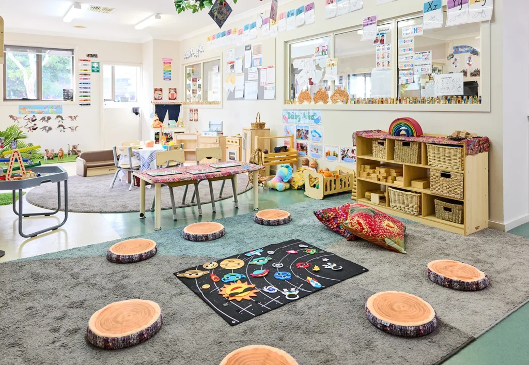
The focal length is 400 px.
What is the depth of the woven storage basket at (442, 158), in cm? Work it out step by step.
Edges: (427, 155), (463, 158)
Real size ≈ 37.5 cm
Apparent size = √((463 − 427)² + (158 − 155)²) = 36 px
Distance from the camera = focal length × real size ÷ apparent size = 400 × 37.5 ÷ 36 = 416.7 cm
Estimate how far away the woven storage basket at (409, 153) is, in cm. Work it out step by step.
Edges: (393, 152), (421, 152)
Real size ≈ 31.2 cm
Apparent size = 421 − 393 = 28 px
Distance from the camera = focal length × real size ÷ apparent size = 400 × 31.2 ÷ 28 = 445.7 cm
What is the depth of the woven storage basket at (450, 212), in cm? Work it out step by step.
Edges: (434, 207), (463, 213)
Real size ≈ 30.9 cm
Apparent size = √((463 − 434)² + (213 − 207)²) = 30 px
Distance from the camera = focal length × real size ÷ apparent size = 400 × 30.9 ÷ 30 = 412.0 cm
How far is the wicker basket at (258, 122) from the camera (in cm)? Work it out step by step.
Edges: (258, 112), (258, 129)
Real size ≈ 30.1 cm
Apparent size = 129 − 112 = 17 px
Distance from the camera = focal length × real size ÷ apparent size = 400 × 30.1 ÷ 17 = 708.2 cm
